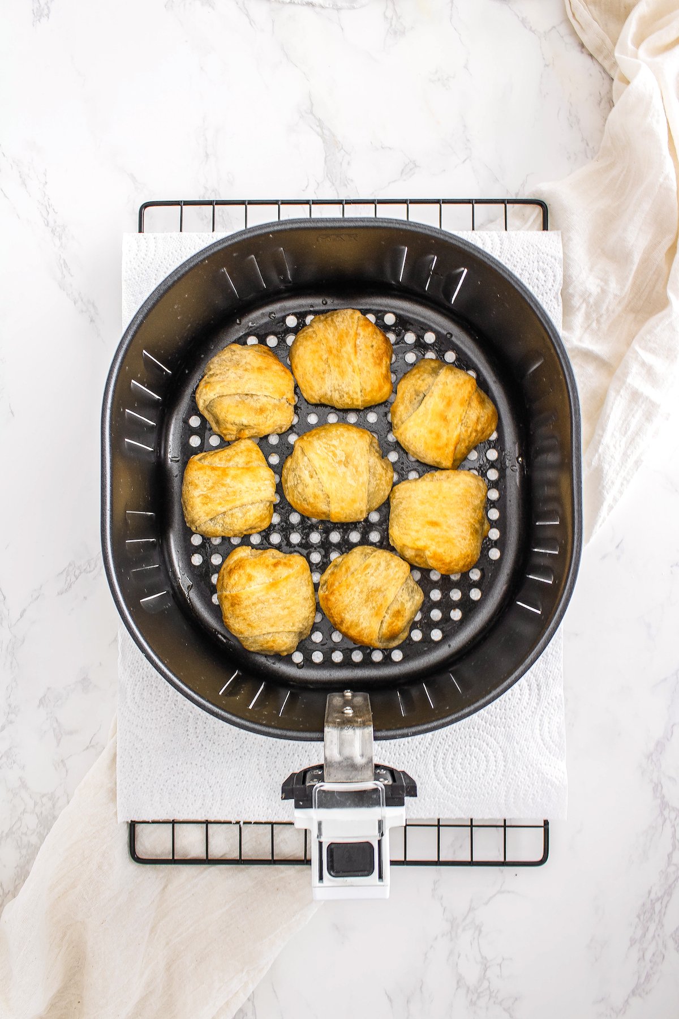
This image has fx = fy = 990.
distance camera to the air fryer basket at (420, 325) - 23.1 inches.
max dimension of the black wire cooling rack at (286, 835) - 15.7 inches.
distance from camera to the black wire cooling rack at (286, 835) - 23.2 inches.
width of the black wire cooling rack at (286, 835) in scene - 10.0 inches.
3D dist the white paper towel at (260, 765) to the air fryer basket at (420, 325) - 10.8 inches.
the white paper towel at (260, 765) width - 10.0 inches.
